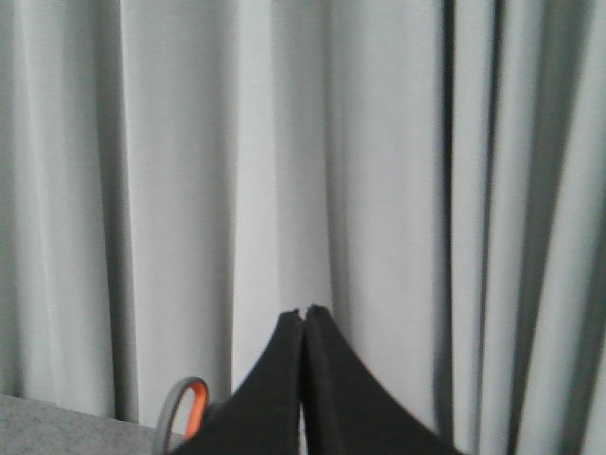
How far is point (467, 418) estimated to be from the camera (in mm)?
461

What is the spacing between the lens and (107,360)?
564mm

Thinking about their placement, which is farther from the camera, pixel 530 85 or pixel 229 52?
pixel 229 52

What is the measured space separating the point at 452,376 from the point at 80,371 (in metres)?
0.427

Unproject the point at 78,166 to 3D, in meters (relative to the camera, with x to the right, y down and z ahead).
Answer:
(-0.250, -0.056, 0.511)

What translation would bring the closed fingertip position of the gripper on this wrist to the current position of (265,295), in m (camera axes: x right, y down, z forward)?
(-0.043, 0.048, 0.360)

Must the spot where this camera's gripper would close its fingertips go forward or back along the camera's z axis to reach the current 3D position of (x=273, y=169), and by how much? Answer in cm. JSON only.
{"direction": "forward", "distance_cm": 32.3}

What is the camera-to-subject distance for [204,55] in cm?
47.0

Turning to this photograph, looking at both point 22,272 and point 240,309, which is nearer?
point 240,309

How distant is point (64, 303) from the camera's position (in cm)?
53.7

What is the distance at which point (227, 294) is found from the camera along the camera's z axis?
0.536 meters

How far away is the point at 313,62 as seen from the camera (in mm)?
446

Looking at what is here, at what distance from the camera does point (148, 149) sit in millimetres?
477

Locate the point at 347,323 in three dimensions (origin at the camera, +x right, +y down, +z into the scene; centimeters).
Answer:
(4.5, 11.7, 51.5)

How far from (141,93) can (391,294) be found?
0.325 metres

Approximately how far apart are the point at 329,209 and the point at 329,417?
0.415 metres

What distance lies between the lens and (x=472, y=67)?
0.394 metres

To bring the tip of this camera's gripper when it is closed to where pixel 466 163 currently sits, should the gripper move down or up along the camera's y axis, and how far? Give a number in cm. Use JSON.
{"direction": "up", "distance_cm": 8.0}

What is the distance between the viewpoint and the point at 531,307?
17.81 inches

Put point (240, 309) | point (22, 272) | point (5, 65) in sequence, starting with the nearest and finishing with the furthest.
point (240, 309) → point (5, 65) → point (22, 272)

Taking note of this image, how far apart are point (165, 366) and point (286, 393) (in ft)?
1.656

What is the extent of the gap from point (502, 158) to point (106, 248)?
439 millimetres

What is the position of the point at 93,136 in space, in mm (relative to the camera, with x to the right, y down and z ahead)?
(-237, -90, 519)

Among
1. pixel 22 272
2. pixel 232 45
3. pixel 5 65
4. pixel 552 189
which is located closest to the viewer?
pixel 552 189

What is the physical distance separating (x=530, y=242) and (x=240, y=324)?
306mm

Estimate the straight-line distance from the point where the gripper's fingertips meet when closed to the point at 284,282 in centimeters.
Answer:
34.5

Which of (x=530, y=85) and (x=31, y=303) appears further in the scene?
(x=31, y=303)
